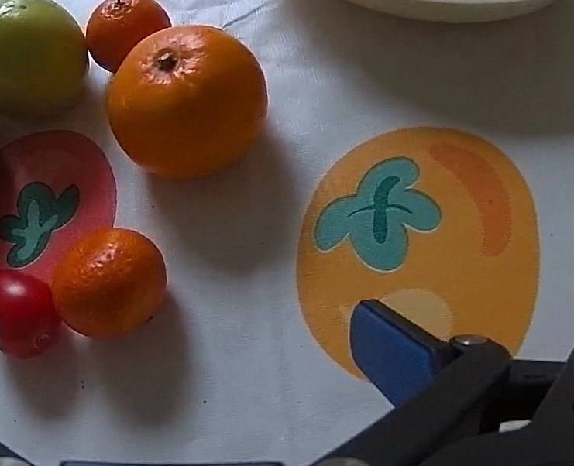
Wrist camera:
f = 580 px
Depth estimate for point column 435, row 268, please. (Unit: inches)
7.7

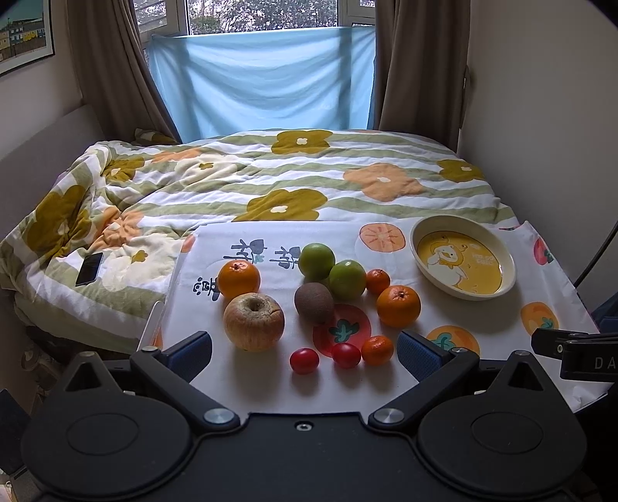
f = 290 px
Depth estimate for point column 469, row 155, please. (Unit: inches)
51.4

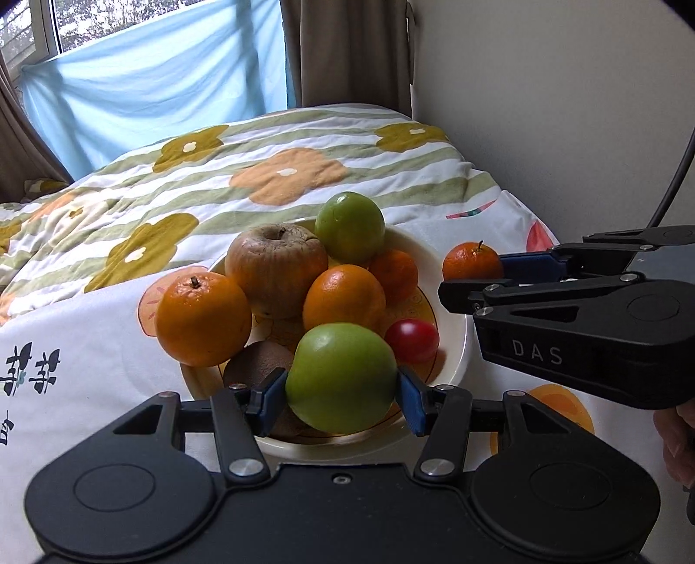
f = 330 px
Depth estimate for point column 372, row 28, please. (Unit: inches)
38.1

